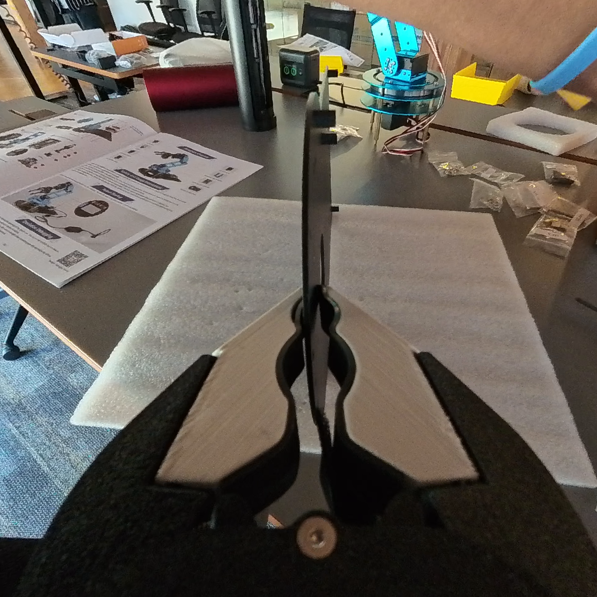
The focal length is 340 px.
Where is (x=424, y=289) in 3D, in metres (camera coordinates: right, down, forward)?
(0.110, -0.007, 0.283)

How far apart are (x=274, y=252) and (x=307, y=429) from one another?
0.179 meters

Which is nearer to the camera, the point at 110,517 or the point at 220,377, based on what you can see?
the point at 110,517

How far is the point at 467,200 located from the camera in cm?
38.8

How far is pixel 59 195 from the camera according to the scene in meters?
0.425

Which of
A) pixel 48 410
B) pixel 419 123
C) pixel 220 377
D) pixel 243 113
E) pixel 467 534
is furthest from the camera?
pixel 48 410

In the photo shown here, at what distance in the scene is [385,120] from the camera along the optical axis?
1.656ft

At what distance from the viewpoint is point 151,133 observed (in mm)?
556

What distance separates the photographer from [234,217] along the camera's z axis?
0.375 meters

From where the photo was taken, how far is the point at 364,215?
36.8cm

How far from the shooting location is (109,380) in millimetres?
236

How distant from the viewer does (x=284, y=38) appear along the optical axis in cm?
467.0

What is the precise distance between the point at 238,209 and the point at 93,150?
0.273 metres

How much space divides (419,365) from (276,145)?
0.500 m

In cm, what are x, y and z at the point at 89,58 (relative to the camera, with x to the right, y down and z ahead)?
(-144.1, -166.8, 260.6)

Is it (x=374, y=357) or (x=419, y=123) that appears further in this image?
(x=419, y=123)

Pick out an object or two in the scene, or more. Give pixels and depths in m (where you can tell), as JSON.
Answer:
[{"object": "black cylinder", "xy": [249, 53], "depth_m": 0.499}, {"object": "thin black plate", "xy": [317, 192]}, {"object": "open booklet", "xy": [72, 183], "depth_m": 0.446}, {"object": "white foam sheet", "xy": [418, 269], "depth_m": 0.300}]

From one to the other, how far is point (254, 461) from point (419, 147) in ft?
1.773
